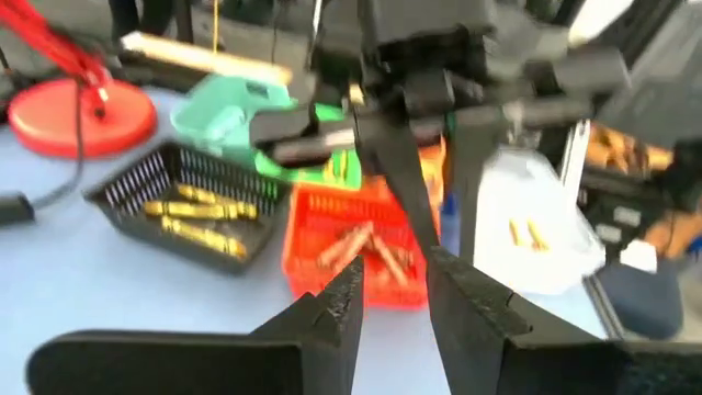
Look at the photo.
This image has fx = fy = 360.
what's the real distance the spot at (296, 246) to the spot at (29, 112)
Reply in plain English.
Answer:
0.349 metres
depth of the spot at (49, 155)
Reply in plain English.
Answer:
I'd estimate 0.392 metres.
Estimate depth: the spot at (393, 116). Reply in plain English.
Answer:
About 0.177 metres from the camera.
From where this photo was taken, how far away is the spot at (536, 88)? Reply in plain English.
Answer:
Somewhere near 0.183 metres.
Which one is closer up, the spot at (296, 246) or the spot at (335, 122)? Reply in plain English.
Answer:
Going with the spot at (335, 122).
